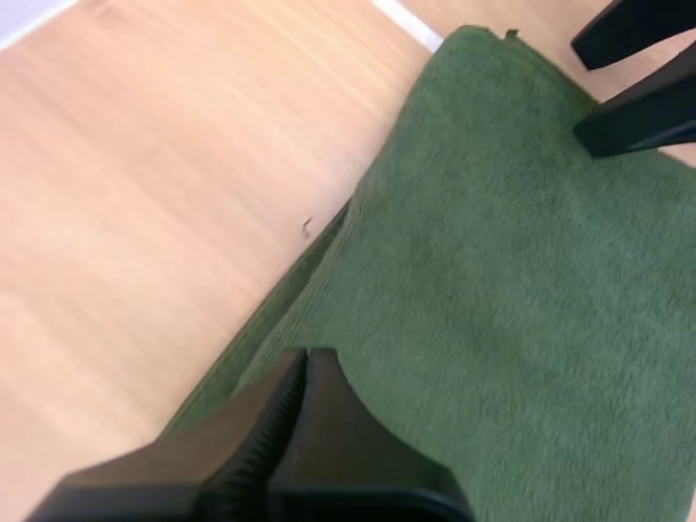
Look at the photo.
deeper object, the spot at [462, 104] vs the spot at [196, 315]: The spot at [462, 104]
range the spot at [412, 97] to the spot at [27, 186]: 0.17 metres
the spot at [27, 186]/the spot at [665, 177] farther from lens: The spot at [665, 177]
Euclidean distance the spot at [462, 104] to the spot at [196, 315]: 0.16 metres
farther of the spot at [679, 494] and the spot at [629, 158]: The spot at [629, 158]
